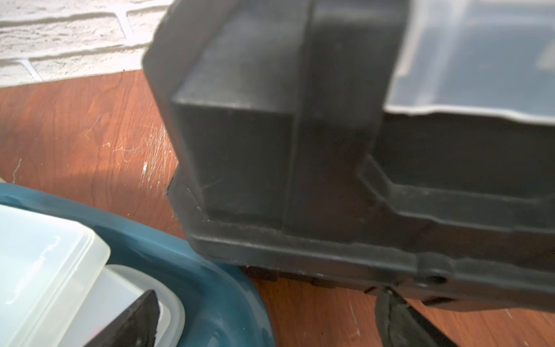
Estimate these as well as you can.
lens-to-black toolbox at x=273, y=117 distance	5.3 cm
depth of the surface at x=192, y=93	5.3 cm
the surface at x=285, y=172 depth	6.3 cm
depth reading for the surface at x=469, y=105	5.3 cm
the surface at x=17, y=288 camera range	8.6 cm
lens-to-surface at x=299, y=169 distance	6.1 cm
the surface at x=526, y=286 camera depth	8.0 cm
the surface at x=526, y=286 distance from the black toolbox at x=273, y=117	10.4 cm
